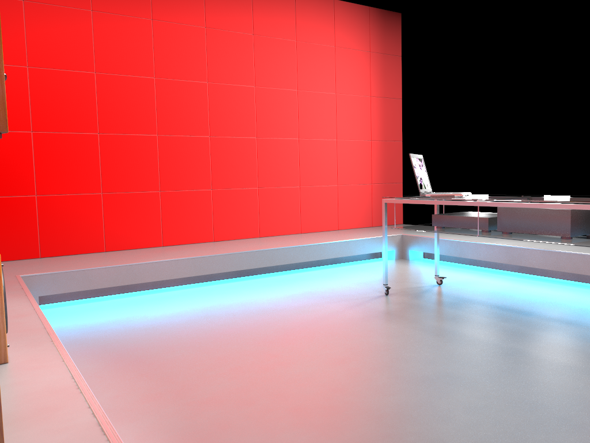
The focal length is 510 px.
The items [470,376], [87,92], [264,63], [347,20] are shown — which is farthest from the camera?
[347,20]

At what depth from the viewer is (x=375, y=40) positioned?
19.2 ft

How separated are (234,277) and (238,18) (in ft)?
8.14

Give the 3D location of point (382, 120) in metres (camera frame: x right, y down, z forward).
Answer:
(1.02, -1.17, 5.96)

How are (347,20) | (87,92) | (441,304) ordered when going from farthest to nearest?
(347,20)
(87,92)
(441,304)

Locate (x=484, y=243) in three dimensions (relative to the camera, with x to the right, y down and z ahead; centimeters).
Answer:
(160, 19, 432)

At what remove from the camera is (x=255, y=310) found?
3.26m

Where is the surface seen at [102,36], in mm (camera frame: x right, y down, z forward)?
(-1605, -1542, 4254)

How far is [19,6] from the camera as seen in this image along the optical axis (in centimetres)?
392

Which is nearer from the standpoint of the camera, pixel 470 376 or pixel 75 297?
pixel 470 376

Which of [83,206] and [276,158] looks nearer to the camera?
[83,206]

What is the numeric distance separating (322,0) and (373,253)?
2720mm

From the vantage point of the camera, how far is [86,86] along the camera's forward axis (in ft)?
13.8

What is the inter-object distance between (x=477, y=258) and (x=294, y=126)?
2.25m

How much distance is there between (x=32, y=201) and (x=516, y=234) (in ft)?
11.6

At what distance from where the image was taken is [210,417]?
70.7 inches

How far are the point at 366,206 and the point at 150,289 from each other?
9.27ft

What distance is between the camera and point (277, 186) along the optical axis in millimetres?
5247

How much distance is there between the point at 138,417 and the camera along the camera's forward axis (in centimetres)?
181

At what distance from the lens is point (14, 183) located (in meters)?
3.96

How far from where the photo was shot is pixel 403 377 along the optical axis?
2113mm

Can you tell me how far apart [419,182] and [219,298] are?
159 centimetres
